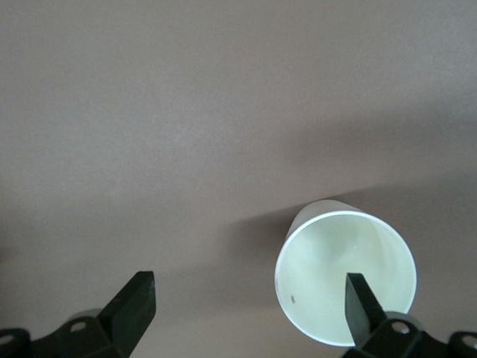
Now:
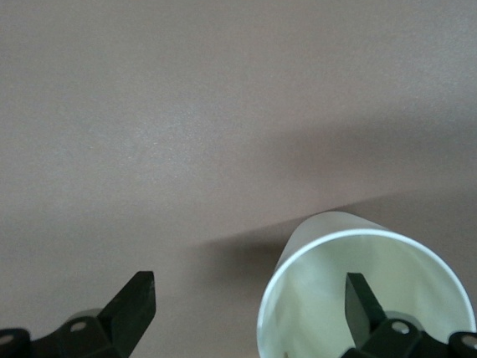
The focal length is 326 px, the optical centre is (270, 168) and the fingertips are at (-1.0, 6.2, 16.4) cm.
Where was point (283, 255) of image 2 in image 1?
[291, 230]
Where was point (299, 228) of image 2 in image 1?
[301, 212]
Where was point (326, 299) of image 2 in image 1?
[321, 266]
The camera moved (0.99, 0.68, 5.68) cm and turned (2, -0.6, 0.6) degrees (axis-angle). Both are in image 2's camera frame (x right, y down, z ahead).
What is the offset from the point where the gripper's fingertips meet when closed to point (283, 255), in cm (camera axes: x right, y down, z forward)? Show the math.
In image 1: (291, 230)
Lens distortion: small
With the camera's turn undone = (291, 230) rotated by (-2, 0.6, -0.6) degrees = (295, 242)
Disparity in y = 242 - 255 = -13 px
Pixels from centre = 242 - 168 = 74 px
Depth = (focal length * move down - pixels from centre * move ahead) / disparity = (326 * 0.68 - 74 * 5.68) / (-13) = (221.68 - 420.32) / (-13) = -198.64 / (-13) = 15.3 cm
Right of the camera = (x - centre x) * depth / focal length = (283 - 270) * 15.3 / 326 = 0.6 cm
Down from the camera = (y - centre y) * depth / focal length = (255 - 168) * 15.3 / 326 = 4.1 cm
Offset = (right, down, depth) - fingertips = (0.6, 4.1, 15.3) - (-1.0, 6.2, 16.4) = (1.6, -2.1, -1.1) cm
If I closed now, would that point be between the fingertips? no
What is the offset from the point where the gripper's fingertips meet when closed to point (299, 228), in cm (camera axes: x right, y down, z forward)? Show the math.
In image 1: (301, 212)
Lens distortion: small
With the camera's turn undone = (301, 212) rotated by (-2, 0.6, -0.6) degrees = (305, 223)
Disparity in x = 305 - 299 = 6 px, too small to triangulate
Depth by eye ≈ 18.4 cm
Right of the camera = (x - centre x) * depth / focal length = (299 - 270) * 18.4 / 326 = 1.6 cm
Down from the camera = (y - centre y) * depth / focal length = (228 - 168) * 18.4 / 326 = 3.4 cm
Offset = (right, down, depth) - fingertips = (1.6, 3.4, 18.4) - (-1.0, 6.2, 16.4) = (2.6, -2.8, 2.0) cm
If I closed now, would that point be between the fingertips? no
